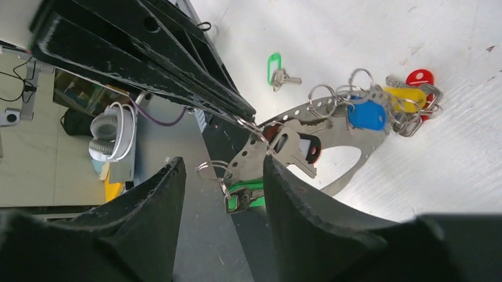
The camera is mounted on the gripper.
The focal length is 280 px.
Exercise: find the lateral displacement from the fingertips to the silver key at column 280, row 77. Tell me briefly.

It comes to 77 millimeters to the right.

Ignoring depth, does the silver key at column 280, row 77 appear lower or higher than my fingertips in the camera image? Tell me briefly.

In the camera image, the silver key at column 280, row 77 appears higher than the fingertips.

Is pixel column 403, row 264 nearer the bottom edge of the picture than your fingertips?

Yes.

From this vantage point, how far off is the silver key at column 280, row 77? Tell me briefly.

The silver key at column 280, row 77 sits about 397 millimeters away.

